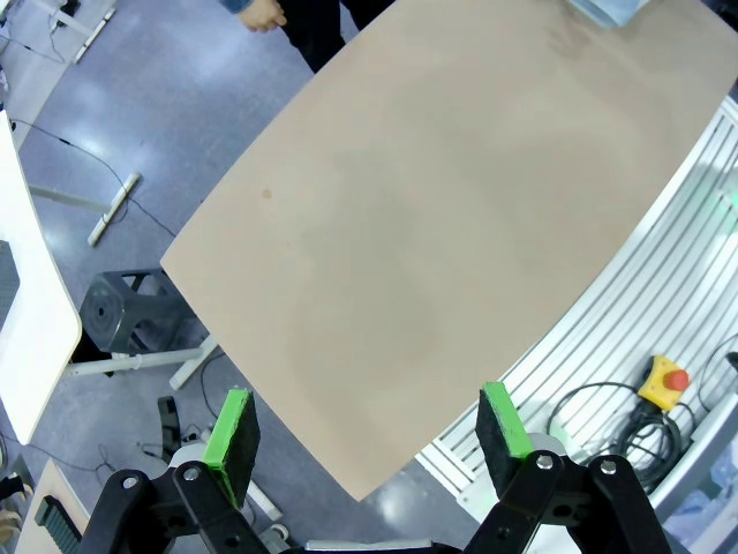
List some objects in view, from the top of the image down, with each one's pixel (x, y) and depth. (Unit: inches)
1. dark gray plastic stool: [115, 306], 55.6 in
2. yellow emergency stop button: [665, 382], 22.9 in
3. black coiled cable: [646, 419], 24.3 in

